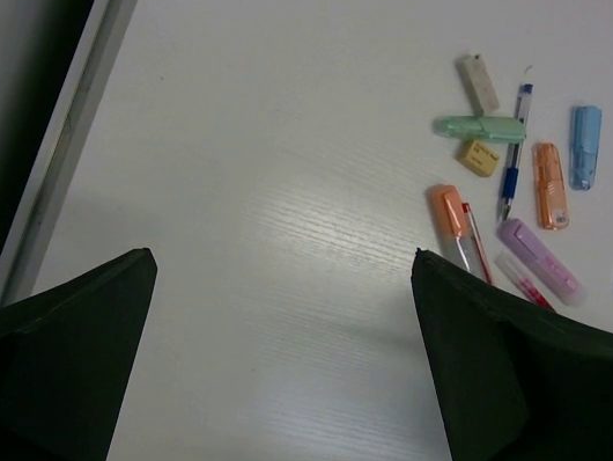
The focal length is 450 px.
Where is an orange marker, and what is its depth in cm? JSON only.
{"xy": [547, 168], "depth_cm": 43.5}
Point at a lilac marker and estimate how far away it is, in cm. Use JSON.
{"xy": [515, 233], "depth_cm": 41.8}
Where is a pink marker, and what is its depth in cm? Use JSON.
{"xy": [509, 266], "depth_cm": 43.1}
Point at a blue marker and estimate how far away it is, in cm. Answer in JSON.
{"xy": [524, 96], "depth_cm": 43.5}
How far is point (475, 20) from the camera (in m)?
0.42
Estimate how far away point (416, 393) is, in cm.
40.1
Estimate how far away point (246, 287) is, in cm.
35.5
